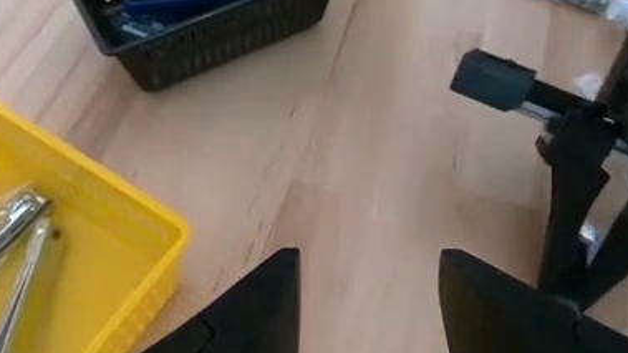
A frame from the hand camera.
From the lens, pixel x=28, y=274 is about 25.9 cm away.
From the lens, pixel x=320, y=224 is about 29.0 cm away.
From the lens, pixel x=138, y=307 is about 21.6 cm away.
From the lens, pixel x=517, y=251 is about 28.2 cm away.
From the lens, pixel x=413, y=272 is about 27.6 cm away.
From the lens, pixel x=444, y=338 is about 25.8 cm away.
